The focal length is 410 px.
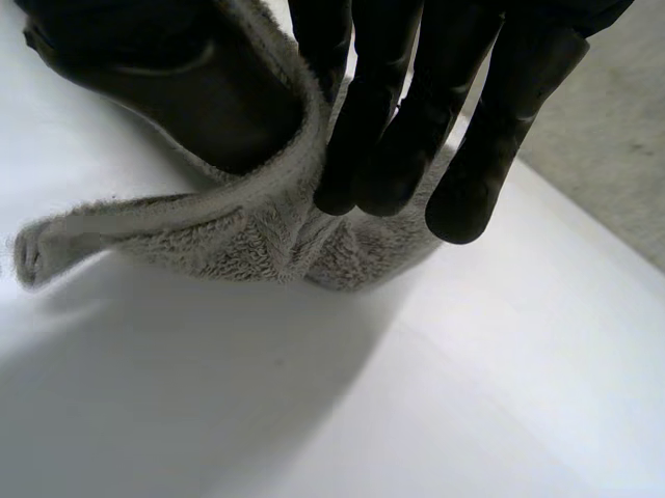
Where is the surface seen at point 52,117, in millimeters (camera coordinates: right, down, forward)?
(-116, -54, 170)

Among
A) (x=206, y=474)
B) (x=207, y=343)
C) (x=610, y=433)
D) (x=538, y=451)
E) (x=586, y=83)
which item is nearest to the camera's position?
(x=206, y=474)

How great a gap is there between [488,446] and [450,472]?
0.093 feet

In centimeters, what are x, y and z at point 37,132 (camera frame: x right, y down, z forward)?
(-11.5, -4.5, 16.1)

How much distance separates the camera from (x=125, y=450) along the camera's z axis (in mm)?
101

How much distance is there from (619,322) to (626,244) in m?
0.340

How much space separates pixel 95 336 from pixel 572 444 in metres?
0.210

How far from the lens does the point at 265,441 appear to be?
11.9cm

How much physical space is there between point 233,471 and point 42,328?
0.065 m

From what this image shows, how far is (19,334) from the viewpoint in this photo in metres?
0.108

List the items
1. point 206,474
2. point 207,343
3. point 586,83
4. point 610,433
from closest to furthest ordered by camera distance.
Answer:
point 206,474
point 207,343
point 610,433
point 586,83

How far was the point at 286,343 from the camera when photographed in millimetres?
147

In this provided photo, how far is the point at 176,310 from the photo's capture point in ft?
0.441

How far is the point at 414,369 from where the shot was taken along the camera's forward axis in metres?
0.172

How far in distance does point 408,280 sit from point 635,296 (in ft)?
1.122

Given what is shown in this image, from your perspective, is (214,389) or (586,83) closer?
(214,389)

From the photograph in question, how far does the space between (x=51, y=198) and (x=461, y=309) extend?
19.5cm

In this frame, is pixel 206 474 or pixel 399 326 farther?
pixel 399 326

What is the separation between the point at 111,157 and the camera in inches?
6.77

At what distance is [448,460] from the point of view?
0.149 m

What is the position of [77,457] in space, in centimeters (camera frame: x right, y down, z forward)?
(-6.0, 5.0, 9.6)

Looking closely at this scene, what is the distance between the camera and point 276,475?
0.114 metres
